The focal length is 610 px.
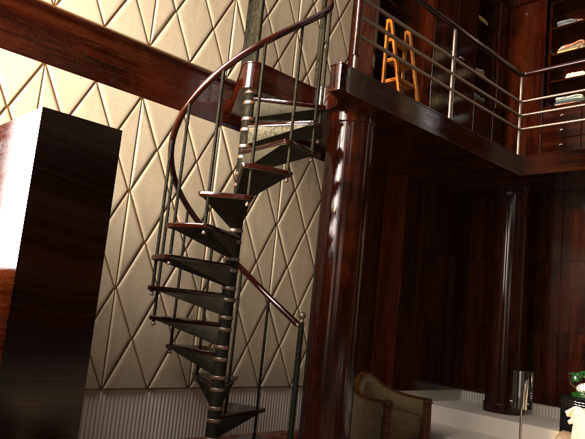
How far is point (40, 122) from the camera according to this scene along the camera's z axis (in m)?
2.11

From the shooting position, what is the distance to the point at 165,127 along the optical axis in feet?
12.7

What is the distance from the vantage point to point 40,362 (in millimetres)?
2077

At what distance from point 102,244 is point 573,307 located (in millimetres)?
4194

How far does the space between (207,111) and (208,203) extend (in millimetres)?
1285

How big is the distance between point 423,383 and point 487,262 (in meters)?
1.31

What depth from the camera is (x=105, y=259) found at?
356 cm

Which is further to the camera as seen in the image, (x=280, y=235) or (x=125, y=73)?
(x=280, y=235)

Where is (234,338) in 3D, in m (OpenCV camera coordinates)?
(-0.37, 0.76, 3.85)

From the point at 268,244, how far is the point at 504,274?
2124 mm

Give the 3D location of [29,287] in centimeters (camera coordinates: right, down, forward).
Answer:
(-89, 23, 207)

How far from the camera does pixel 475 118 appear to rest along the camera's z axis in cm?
565

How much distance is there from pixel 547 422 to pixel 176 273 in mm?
3117

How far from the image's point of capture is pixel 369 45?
497 centimetres

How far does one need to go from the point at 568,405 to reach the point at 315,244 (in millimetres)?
2281

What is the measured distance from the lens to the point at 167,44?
3903 millimetres

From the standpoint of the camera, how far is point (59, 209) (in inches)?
84.5

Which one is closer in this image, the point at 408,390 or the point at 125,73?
the point at 125,73

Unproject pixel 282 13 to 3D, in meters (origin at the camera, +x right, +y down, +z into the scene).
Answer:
(-0.08, -1.56, 4.61)

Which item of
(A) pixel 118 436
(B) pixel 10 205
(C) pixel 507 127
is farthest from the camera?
(C) pixel 507 127

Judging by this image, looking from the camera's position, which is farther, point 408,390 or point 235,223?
point 408,390

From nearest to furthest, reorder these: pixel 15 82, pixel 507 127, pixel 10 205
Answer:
pixel 10 205 → pixel 15 82 → pixel 507 127

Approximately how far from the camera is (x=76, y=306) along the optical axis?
2173mm
